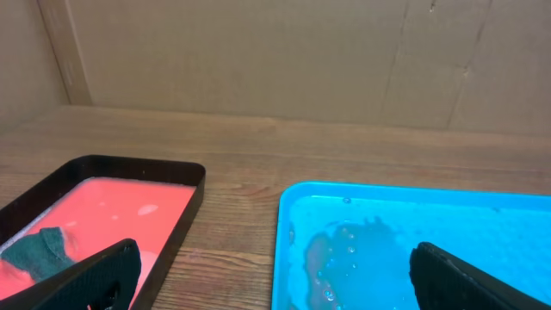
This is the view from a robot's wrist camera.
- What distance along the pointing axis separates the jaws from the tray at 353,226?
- In the gripper's forward direction, the gap from the tips to the tray at 353,226 measures 0.193 m.
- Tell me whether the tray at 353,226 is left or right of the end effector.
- The tray at 353,226 is positioned to the gripper's right.
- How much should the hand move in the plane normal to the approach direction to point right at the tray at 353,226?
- In the gripper's frame, pointing the fingers straight at the tray at 353,226 calls for a shift of 0.093 m to the right and 0.152 m down.
